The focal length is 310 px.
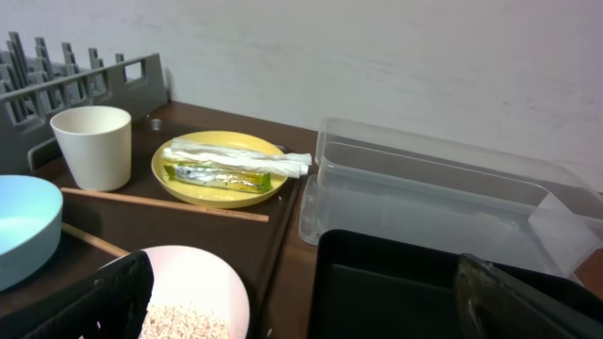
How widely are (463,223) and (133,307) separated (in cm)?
32.5

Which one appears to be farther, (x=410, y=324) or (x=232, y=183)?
(x=232, y=183)

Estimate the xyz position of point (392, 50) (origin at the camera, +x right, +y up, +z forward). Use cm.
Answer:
(15.9, 20.1, 51.9)

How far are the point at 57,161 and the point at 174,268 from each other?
253 millimetres

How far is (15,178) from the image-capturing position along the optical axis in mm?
289

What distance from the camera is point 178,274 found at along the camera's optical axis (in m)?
0.26

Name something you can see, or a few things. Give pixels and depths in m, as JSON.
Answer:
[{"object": "white wall", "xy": [378, 56], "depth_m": 0.528}]

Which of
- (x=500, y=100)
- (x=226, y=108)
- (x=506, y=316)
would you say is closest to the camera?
(x=506, y=316)

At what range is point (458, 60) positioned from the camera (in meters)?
0.51

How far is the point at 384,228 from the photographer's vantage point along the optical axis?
0.34m

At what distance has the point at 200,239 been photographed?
1.047ft

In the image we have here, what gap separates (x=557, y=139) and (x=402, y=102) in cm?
27.8

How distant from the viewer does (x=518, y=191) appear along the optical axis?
1.384ft

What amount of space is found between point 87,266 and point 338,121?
31.6 cm

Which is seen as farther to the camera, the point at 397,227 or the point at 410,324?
the point at 397,227

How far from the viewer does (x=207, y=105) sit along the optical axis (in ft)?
2.05

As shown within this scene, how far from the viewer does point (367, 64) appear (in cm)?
53.6

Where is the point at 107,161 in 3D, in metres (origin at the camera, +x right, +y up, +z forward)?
(-0.211, 0.007, 0.336)
